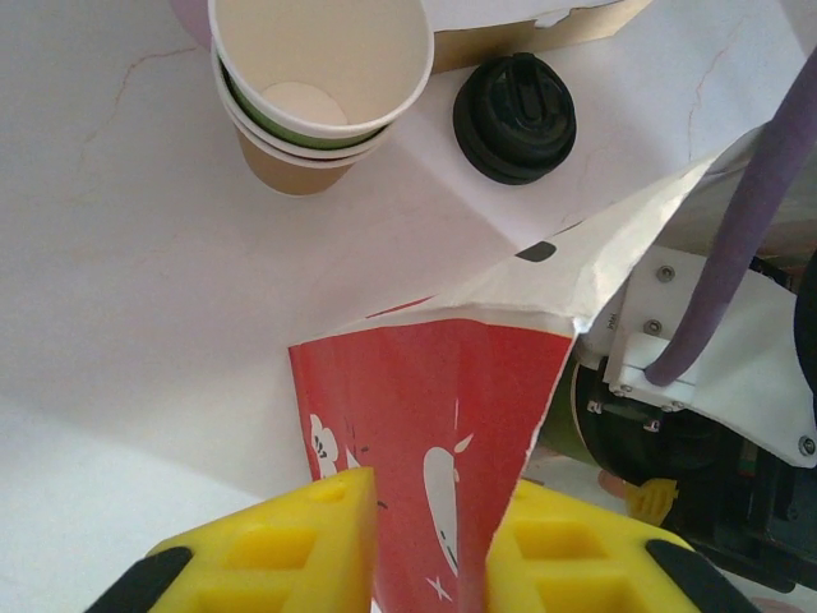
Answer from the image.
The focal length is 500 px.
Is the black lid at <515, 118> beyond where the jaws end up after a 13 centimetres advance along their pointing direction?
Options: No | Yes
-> Yes
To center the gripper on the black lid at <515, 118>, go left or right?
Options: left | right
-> right
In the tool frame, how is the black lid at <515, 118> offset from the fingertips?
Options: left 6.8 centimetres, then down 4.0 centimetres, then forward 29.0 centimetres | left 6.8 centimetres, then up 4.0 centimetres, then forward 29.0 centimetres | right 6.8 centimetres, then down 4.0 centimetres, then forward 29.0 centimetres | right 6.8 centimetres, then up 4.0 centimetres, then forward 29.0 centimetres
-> right 6.8 centimetres, then up 4.0 centimetres, then forward 29.0 centimetres
